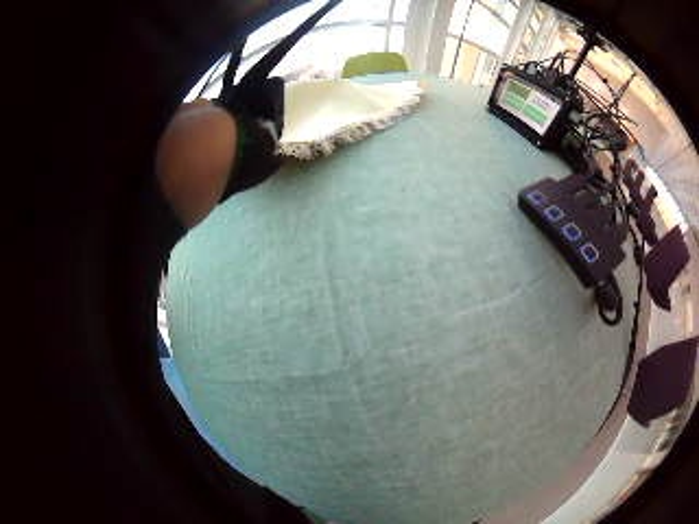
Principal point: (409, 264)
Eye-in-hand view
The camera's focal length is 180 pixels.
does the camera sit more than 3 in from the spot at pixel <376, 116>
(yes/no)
yes
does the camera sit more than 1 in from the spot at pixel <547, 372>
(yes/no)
yes
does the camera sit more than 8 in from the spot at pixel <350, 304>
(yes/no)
no
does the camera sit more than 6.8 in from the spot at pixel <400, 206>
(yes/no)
no
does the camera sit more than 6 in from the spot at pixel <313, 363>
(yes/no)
no
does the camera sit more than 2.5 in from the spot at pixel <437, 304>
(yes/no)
yes
